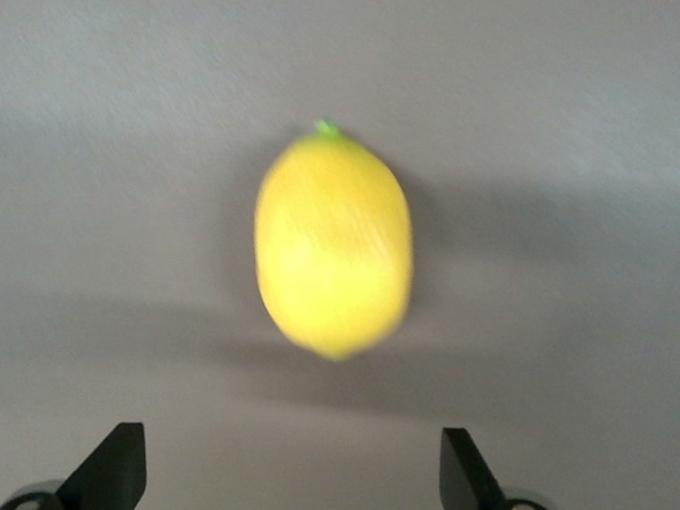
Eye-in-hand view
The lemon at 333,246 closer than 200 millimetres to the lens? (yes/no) Yes
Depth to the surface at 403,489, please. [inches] 10.3 inches
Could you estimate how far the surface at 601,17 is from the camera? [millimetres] 216 millimetres
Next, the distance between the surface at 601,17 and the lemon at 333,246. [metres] 0.156 metres
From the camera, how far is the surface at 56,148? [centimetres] 22.4 centimetres
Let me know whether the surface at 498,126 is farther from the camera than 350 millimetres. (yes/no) No
